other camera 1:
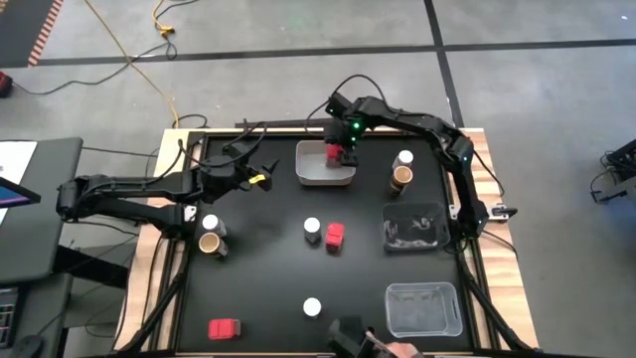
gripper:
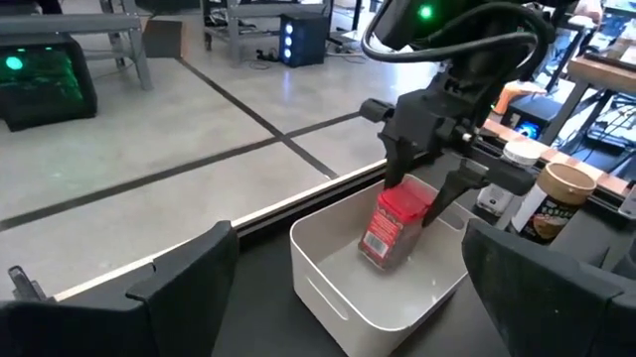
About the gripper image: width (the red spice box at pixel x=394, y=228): 5.9 centimeters
